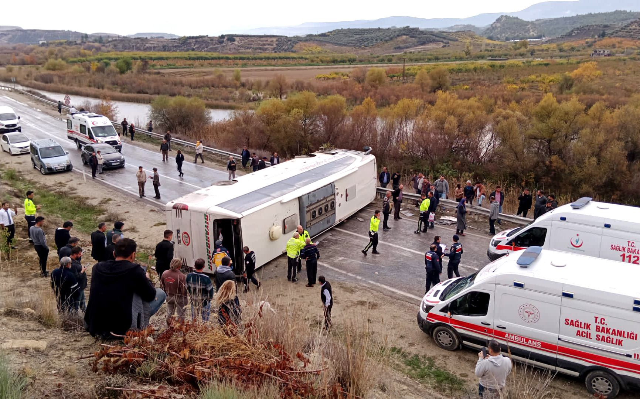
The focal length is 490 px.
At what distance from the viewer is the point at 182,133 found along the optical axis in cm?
3984

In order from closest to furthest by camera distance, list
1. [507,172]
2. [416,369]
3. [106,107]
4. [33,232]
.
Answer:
[416,369] → [33,232] → [507,172] → [106,107]

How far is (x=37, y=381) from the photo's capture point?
5.84 m

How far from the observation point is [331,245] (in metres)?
16.5

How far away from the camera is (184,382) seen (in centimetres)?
576

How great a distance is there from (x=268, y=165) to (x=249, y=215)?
12.2 meters

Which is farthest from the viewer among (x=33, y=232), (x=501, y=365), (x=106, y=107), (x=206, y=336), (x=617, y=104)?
(x=106, y=107)

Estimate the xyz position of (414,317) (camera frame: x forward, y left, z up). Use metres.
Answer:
(11.62, -2.23, -2.80)

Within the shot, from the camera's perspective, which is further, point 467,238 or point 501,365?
point 467,238

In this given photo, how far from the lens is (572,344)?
867cm

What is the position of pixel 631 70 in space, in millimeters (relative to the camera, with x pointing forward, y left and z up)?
(65875, -41827, 17381)

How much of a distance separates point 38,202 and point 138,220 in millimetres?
5490

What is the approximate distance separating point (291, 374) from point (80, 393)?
2431mm

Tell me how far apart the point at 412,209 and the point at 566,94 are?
38430mm

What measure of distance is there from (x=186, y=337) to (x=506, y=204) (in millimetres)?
18203

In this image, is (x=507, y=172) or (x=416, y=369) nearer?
(x=416, y=369)

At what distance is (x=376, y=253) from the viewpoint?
15.7m

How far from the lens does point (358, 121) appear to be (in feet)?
112

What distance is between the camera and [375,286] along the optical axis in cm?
1338

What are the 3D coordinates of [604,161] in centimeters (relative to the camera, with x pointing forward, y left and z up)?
(2447, -1417, 191)

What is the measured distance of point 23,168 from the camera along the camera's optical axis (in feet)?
87.2

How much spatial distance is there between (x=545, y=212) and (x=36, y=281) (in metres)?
14.2

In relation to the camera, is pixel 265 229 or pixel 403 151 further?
pixel 403 151
